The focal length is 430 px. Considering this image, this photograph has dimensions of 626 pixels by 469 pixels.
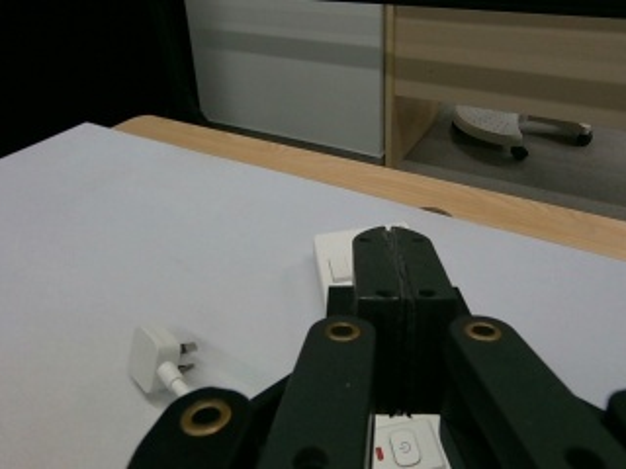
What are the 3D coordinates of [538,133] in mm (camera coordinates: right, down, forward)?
(1058, -472, 1896)

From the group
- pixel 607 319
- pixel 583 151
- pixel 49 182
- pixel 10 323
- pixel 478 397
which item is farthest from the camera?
pixel 583 151

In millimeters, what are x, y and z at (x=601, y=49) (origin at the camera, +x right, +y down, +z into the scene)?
(802, -515, 1106)

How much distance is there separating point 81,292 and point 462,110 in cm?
180.1

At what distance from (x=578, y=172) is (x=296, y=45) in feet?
3.95

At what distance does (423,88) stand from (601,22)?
1.773ft

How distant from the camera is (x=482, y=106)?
1360 mm

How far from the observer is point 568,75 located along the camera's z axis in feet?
3.88

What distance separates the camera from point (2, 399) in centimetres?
29.8

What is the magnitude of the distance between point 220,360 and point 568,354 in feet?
0.79

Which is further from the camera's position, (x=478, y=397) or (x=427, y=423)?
(x=427, y=423)

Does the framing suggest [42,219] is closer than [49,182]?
Yes

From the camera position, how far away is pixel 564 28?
3.685 feet

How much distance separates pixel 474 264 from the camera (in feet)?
1.17

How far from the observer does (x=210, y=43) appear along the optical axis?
5.656 feet

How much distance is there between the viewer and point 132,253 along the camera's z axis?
414 millimetres

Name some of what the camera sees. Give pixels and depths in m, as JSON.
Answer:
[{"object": "round power button", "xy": [407, 446], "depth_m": 0.218}]

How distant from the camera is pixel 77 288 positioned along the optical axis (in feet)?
1.25
